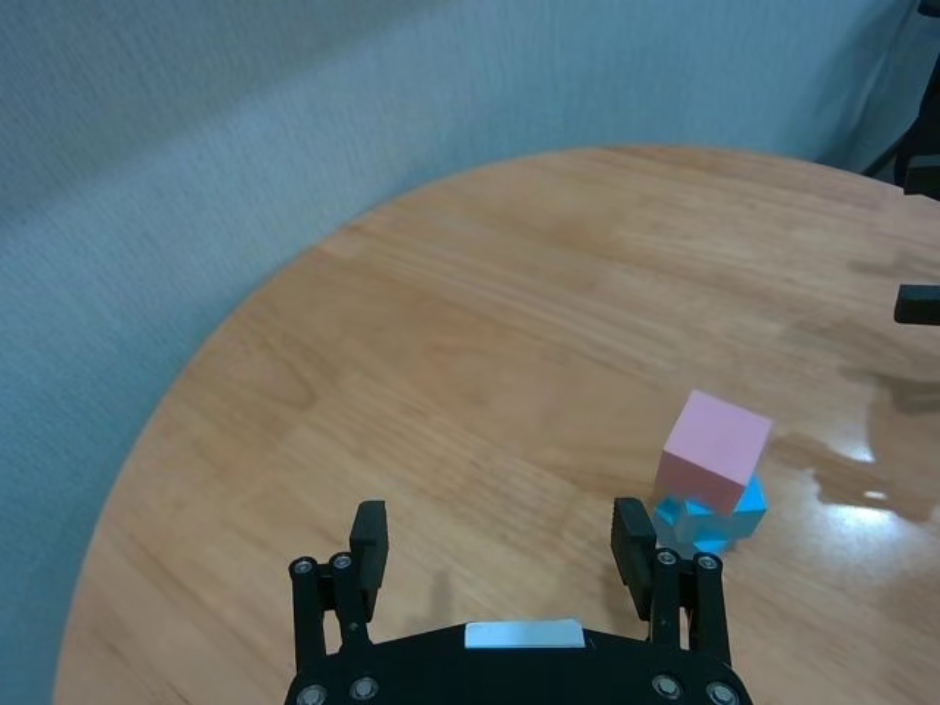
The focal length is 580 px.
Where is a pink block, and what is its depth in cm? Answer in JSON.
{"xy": [716, 441], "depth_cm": 20.6}
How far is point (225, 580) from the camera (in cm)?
29.7
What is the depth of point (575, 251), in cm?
40.2
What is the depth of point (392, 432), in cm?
33.6
